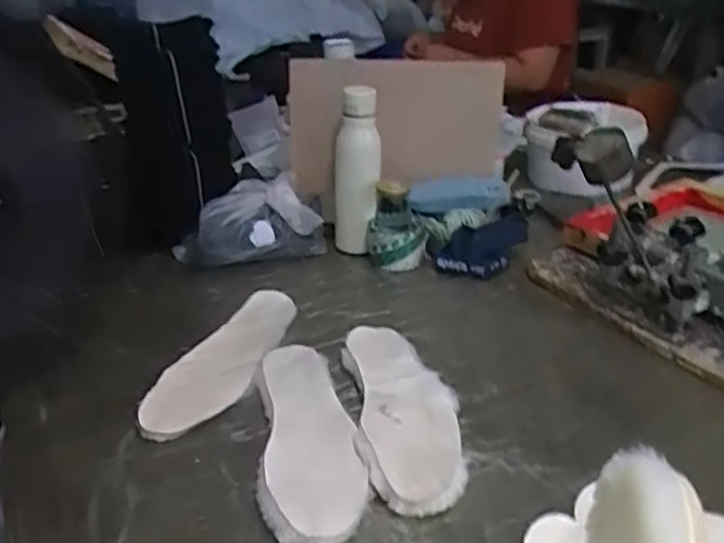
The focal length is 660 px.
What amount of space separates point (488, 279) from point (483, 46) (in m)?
0.914

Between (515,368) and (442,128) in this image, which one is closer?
(515,368)

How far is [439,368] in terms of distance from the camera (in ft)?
2.410

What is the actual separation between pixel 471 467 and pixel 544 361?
19.2 cm

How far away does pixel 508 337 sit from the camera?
2.581 ft

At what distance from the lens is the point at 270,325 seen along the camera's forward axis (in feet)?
2.612

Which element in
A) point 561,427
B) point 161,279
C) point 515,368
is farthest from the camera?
point 161,279

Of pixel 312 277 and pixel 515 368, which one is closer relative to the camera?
pixel 515 368

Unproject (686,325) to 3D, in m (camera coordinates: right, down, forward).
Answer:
(0.377, 0.063, 0.769)

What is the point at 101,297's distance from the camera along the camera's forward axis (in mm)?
891

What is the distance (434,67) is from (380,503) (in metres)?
0.660

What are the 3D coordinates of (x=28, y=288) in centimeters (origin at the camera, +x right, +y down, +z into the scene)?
(-43.5, 2.3, 86.5)

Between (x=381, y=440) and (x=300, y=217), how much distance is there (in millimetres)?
458

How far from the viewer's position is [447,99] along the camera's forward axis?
3.338 feet

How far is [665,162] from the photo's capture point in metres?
1.238

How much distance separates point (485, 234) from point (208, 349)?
415 mm

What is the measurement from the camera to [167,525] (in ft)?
1.847

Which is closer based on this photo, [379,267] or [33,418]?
[33,418]

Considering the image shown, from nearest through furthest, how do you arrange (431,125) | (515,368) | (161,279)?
(515,368) < (161,279) < (431,125)

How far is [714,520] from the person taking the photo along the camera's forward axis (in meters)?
0.519

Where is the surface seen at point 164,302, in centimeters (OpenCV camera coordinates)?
(-26.4, 4.1, 88.5)

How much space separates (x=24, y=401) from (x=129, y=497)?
16.6 centimetres

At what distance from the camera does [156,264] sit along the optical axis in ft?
3.096
